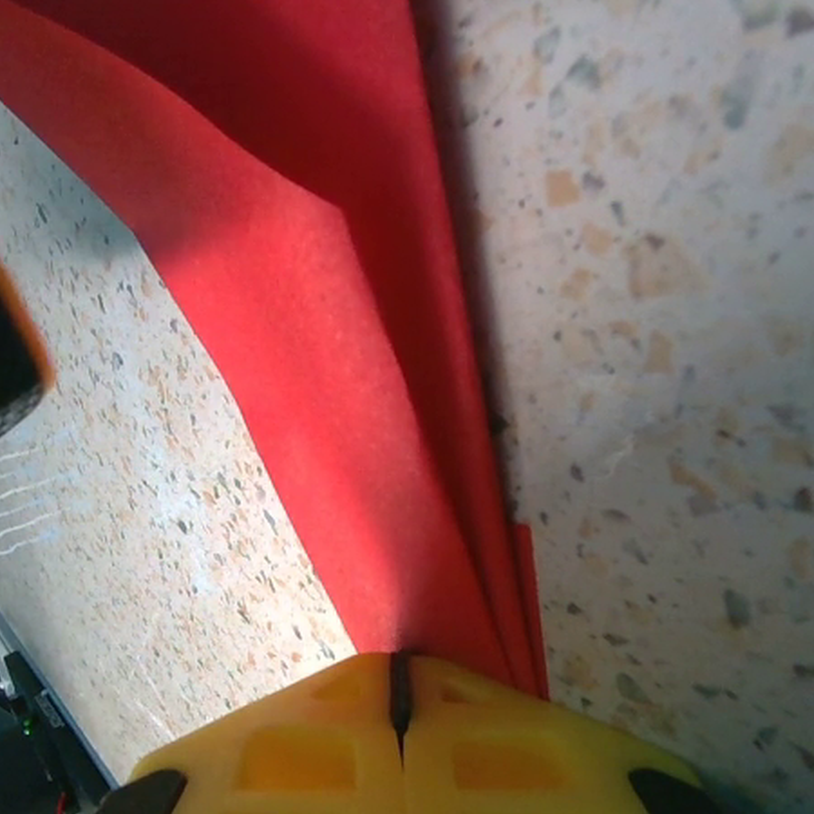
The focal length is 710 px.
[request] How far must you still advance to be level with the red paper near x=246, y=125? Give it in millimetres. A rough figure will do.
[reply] 13 mm
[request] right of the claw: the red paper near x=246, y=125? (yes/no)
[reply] no
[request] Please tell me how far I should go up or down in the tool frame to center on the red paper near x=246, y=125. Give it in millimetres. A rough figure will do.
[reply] 68 mm up
